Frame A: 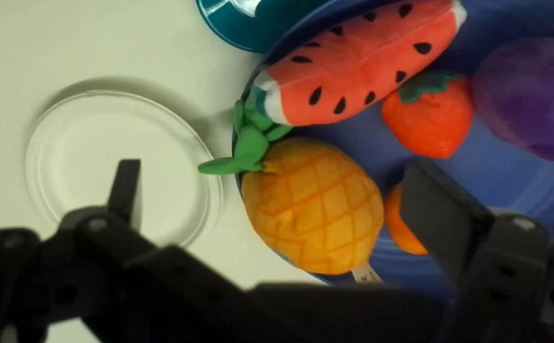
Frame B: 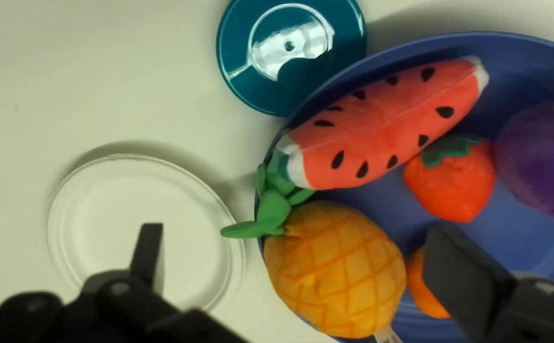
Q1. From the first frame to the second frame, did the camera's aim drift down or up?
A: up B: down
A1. A

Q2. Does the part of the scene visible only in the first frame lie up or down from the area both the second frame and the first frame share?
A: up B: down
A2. B

